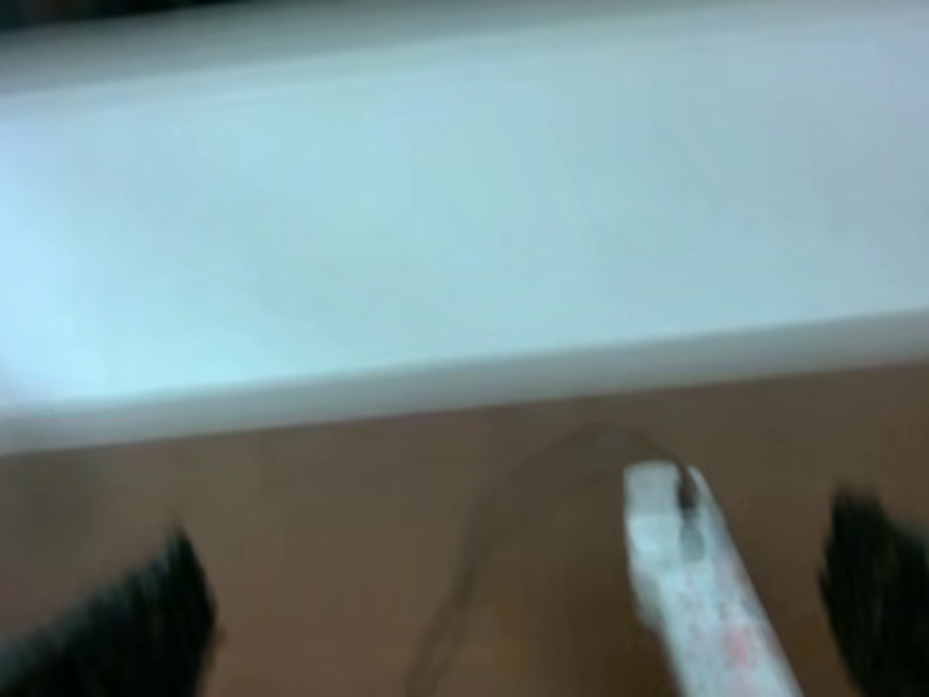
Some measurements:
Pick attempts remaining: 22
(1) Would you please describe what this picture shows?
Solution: It is a blurry view of a brown surface with a wide, pale bluish-white area across the upper part, a narrow white object with reddish marks near the bottom right, and dark gripper fingers at the lower edges.
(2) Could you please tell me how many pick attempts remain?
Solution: There are 22 pick attempts remaining.
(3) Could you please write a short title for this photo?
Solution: Blurry close-up over a brown surface
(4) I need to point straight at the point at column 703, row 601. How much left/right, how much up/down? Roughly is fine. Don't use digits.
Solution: Right: fourteen centimetres / down: twenty-seven centimetres
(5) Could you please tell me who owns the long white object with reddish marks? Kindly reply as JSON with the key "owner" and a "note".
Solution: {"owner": null, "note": "The photo can't show who owns it, so I can't tell."}
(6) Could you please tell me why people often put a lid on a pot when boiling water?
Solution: A lid keeps heat in, so the water boils sooner.
